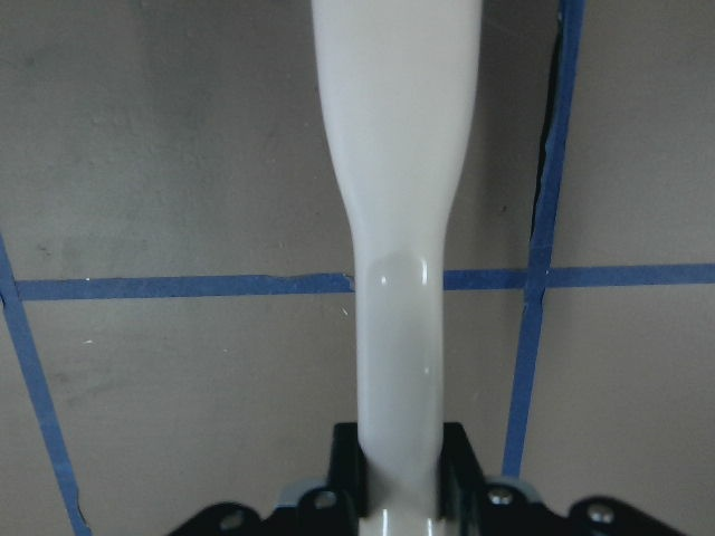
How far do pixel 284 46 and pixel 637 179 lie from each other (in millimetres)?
154

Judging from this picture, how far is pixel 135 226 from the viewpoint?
22.2 cm

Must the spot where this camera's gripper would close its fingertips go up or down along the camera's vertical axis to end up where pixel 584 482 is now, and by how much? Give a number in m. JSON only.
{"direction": "down", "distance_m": 0.061}

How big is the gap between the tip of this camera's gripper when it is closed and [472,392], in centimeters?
10.9

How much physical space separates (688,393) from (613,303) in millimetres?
73

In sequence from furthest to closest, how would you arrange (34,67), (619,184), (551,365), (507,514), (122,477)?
(122,477)
(551,365)
(619,184)
(34,67)
(507,514)

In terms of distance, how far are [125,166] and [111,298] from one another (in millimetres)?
63

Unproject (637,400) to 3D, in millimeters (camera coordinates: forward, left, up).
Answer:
(264, -140, -70)

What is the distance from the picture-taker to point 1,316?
0.24 meters

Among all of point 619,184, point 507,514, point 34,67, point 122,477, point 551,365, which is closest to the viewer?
point 507,514

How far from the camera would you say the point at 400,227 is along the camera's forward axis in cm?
13.7

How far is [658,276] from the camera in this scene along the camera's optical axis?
23.6cm

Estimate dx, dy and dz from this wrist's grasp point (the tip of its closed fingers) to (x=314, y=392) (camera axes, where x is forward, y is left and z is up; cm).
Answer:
(9.8, 3.6, -0.4)

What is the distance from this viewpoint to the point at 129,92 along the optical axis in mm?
200

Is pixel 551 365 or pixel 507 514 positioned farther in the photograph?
pixel 551 365

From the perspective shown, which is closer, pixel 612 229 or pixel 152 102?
pixel 152 102

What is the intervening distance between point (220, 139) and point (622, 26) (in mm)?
160

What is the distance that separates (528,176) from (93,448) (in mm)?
255

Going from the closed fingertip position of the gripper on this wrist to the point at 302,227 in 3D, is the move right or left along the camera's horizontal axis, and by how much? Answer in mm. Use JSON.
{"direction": "left", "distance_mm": 38}

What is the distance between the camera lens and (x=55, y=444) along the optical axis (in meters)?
0.27

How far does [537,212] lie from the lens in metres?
0.22

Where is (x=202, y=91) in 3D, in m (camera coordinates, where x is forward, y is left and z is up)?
(0.201, 0.063, 0.068)

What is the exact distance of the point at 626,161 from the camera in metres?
0.21

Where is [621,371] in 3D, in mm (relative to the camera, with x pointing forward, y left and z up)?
(257, -128, -53)

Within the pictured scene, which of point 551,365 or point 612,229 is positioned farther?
point 551,365

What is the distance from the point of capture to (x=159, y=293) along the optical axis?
23.4 centimetres
